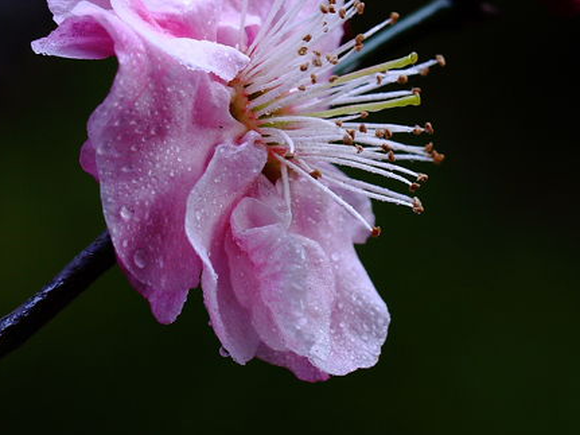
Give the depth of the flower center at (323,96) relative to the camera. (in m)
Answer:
0.078 m
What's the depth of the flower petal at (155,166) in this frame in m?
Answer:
0.065 m
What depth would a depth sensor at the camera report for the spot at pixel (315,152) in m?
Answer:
0.076 m
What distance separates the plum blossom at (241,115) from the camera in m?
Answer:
0.076 m
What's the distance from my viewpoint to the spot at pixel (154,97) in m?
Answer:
0.065 m
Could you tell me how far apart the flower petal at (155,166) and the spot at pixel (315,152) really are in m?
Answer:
0.012 m
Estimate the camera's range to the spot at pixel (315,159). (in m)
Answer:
0.076 m
